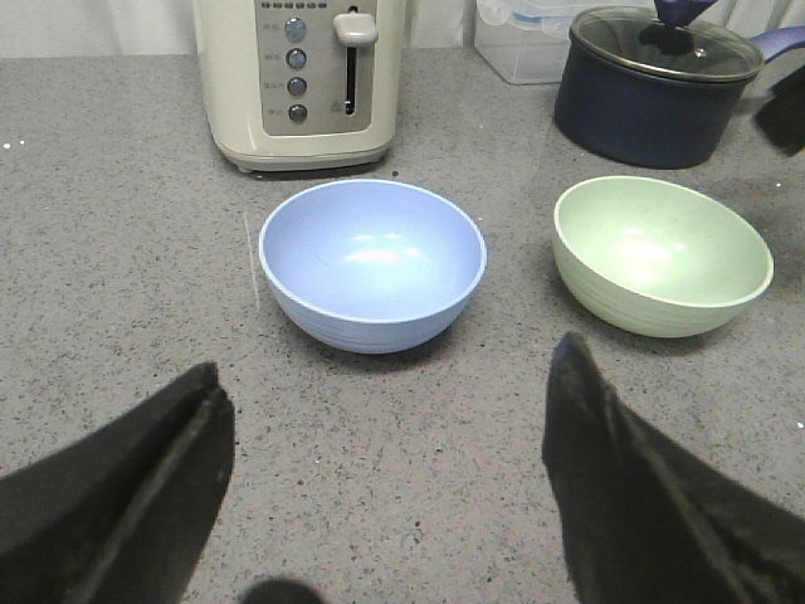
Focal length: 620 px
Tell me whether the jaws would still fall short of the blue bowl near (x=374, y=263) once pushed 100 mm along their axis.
Yes
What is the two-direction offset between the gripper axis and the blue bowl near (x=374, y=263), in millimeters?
15 mm left, 65 mm down
